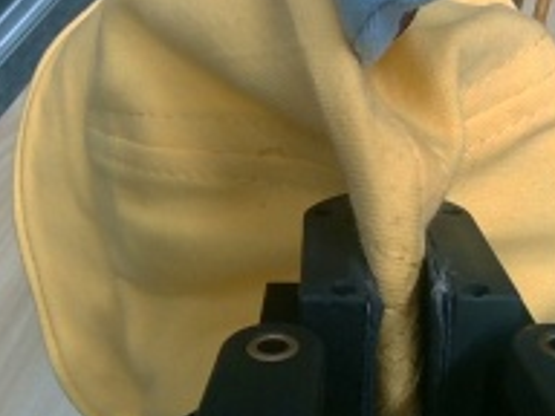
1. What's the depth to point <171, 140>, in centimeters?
14.1cm
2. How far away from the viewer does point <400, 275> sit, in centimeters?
8.6cm
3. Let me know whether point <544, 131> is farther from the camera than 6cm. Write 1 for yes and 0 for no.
1
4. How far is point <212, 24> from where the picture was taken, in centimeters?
12.0cm
